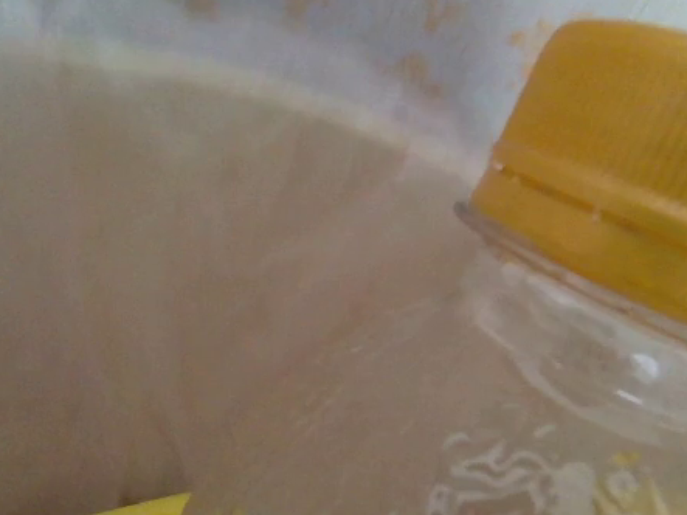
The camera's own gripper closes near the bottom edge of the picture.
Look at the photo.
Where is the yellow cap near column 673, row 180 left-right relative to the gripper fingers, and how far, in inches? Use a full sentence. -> Lining my fingers up with the yellow cap near column 673, row 180 takes a sideways move of 1.1 inches right.
